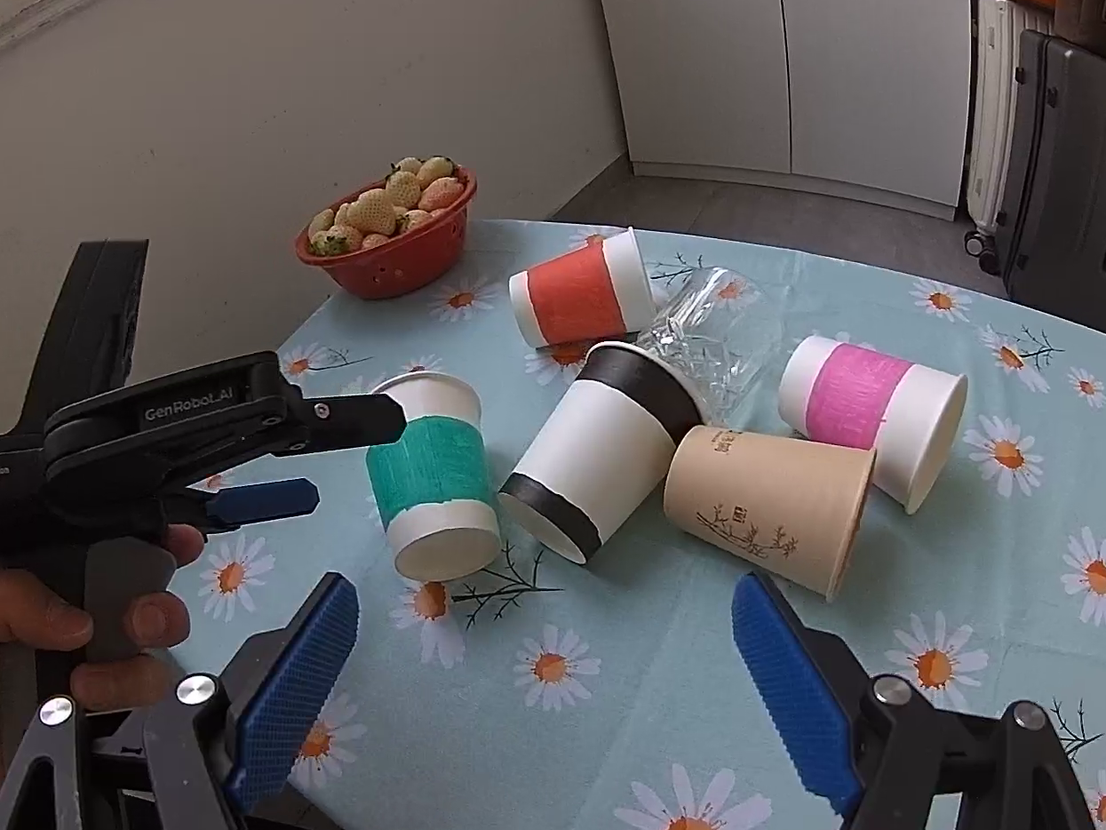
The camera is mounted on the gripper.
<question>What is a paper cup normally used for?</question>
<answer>It is used for holding drinks.</answer>
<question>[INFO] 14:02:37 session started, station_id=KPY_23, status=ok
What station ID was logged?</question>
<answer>KPY_23</answer>
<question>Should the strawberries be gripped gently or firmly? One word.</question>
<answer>Gently</answer>
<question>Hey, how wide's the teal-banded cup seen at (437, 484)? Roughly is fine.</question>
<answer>Roughly 62 millimeters</answer>
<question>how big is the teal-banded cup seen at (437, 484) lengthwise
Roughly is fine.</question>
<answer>Roughly 111 millimeters</answer>
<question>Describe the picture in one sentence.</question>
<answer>Several cups lie on a light blue daisy-patterned tablecloth near a red basket of pale strawberries, with black and blue grippers in the foreground.</answer>
